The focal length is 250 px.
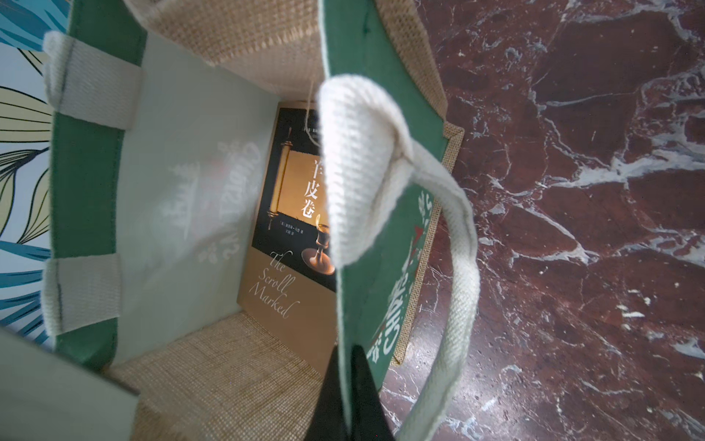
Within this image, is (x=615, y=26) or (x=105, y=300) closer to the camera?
(x=105, y=300)

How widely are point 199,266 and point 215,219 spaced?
4.2 cm

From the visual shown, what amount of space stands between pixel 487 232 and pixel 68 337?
0.334 meters

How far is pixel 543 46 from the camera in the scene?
0.237m

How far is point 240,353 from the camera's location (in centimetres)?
22.0

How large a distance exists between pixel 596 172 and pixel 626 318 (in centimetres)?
11.7

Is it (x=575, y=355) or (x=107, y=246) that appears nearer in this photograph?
(x=107, y=246)

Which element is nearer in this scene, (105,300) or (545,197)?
(105,300)

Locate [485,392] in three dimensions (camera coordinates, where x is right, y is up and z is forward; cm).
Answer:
(14.0, -16.5, 24.9)

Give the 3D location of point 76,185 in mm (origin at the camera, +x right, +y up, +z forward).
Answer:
(-159, 17, 146)

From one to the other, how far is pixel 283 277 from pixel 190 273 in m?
0.081

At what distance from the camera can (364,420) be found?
0.202ft

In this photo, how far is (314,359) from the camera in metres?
0.217

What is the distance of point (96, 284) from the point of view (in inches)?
6.33

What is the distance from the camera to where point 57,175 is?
13.8 cm

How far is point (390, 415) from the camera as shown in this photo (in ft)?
0.945

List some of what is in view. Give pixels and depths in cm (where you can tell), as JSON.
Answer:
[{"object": "white handle", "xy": [358, 172]}, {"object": "black-and-gold book", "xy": [297, 191], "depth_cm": 23.5}]

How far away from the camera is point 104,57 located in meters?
0.138
